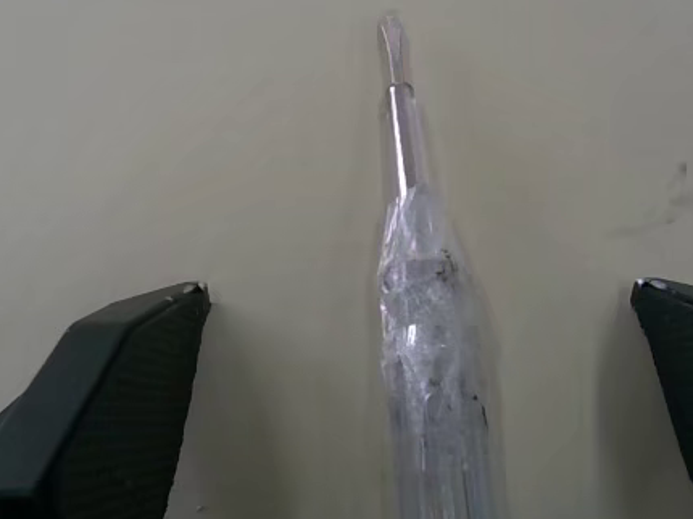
Operator: please estimate depth for the surface at (102, 406)
Report lengths in m. A rough figure will do.
Robot: ~0.07 meters
Operator: What distance separates the surface at (332, 116) from the camera (m)? A rough figure will do.
Robot: ~0.12 meters
Operator: How far would I have to move to get from the surface at (329, 315) to the surface at (658, 337) in a straight line (m)? A rough figure will do.
Robot: ~0.05 meters
Operator: Along the viewing direction, how far away is the surface at (247, 199) (m)? A rough figure will do.
Robot: ~0.11 meters
Operator: Please tell me the depth of the surface at (126, 337) as seen from the camera. Report lengths in m. A rough figure will do.
Robot: ~0.07 meters
